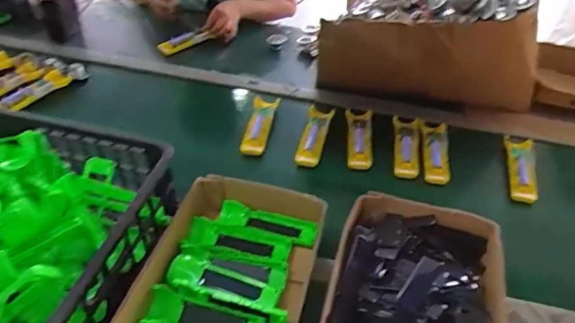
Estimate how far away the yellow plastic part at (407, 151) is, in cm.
95.5
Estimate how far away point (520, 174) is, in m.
0.919
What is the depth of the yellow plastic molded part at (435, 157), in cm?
95.2
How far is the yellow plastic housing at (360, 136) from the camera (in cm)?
95.8
